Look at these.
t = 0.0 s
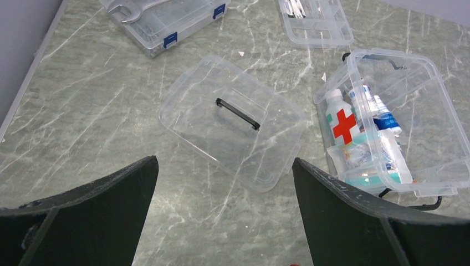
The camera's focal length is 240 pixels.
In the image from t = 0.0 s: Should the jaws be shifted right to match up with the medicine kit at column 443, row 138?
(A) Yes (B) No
A
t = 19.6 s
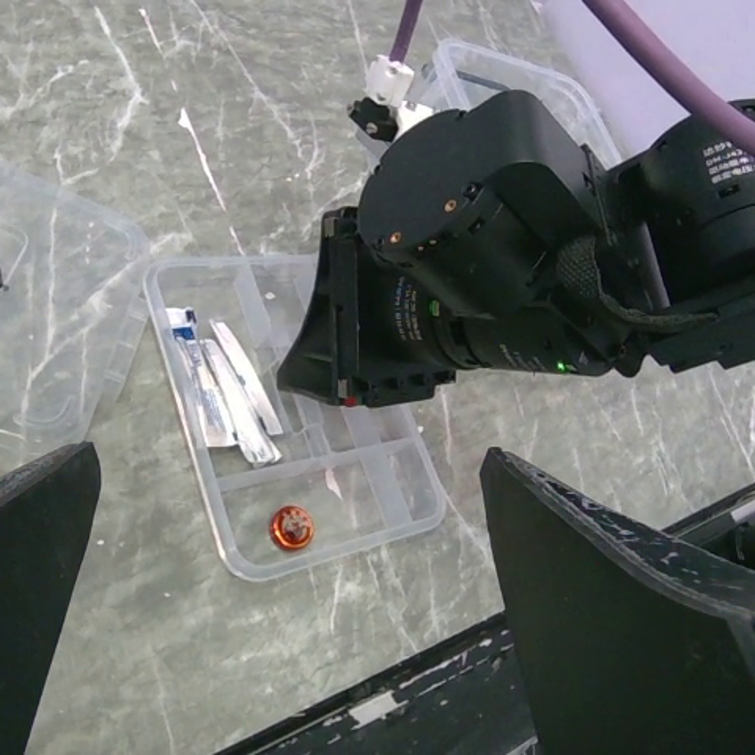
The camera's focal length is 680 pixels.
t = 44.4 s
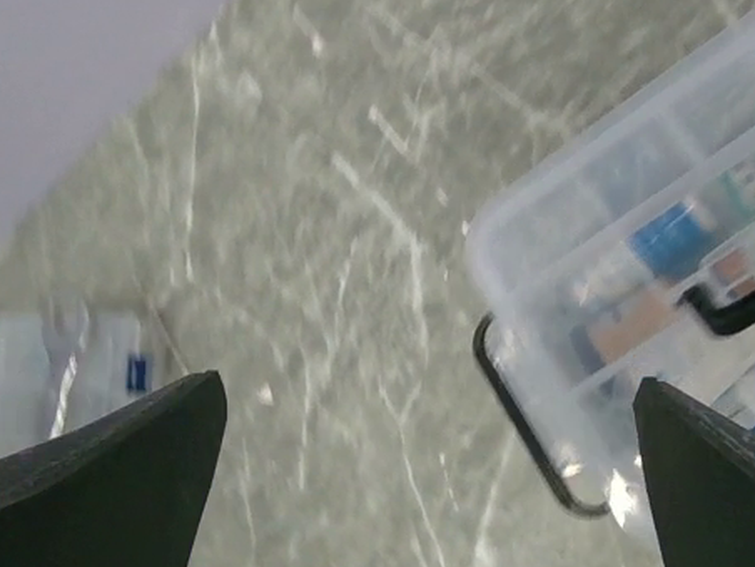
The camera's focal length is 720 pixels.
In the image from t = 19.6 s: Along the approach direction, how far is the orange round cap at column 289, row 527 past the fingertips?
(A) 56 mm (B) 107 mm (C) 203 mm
B
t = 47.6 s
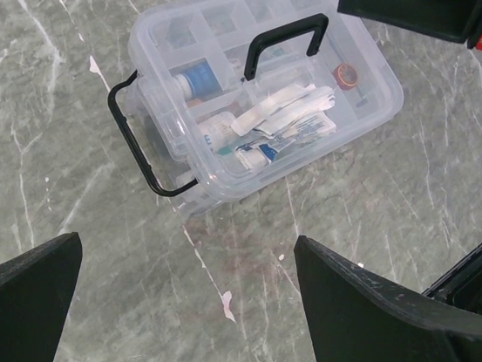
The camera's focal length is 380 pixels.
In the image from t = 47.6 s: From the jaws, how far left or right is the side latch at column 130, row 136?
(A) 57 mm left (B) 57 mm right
A
